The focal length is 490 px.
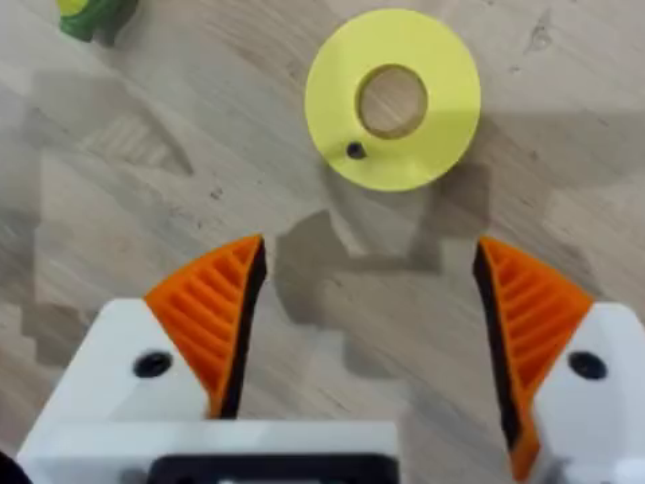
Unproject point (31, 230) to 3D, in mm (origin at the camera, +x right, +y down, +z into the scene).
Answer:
(-178, -7, 314)

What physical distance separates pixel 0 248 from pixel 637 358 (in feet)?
1.136

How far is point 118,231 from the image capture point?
0.302m

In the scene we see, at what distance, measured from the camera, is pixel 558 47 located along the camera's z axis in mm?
236

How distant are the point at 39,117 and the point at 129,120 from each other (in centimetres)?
5.7

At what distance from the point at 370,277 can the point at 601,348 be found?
0.144 meters

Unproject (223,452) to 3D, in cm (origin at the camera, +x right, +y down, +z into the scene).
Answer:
(-2.2, 4.8, 11.4)

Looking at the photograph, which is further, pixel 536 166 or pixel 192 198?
pixel 192 198

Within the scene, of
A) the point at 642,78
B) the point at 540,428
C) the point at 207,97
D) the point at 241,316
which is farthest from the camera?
the point at 207,97

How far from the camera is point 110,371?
5.62 inches

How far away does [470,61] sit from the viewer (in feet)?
0.760

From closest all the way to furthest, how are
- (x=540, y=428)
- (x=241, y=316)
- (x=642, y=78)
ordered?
(x=540, y=428) < (x=241, y=316) < (x=642, y=78)

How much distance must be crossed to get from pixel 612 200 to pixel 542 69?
0.250 ft

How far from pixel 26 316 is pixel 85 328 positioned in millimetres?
41

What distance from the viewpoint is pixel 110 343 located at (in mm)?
152

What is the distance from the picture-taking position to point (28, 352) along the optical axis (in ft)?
1.083

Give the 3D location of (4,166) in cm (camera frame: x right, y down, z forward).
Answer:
(-19.2, -4.6, 31.1)

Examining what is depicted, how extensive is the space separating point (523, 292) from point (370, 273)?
0.378 ft

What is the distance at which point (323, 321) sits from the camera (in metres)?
0.285

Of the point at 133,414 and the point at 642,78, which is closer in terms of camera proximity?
the point at 133,414

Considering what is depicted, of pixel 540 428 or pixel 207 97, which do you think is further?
pixel 207 97

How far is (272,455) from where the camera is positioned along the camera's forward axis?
0.110m

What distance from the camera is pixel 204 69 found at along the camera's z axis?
0.275m
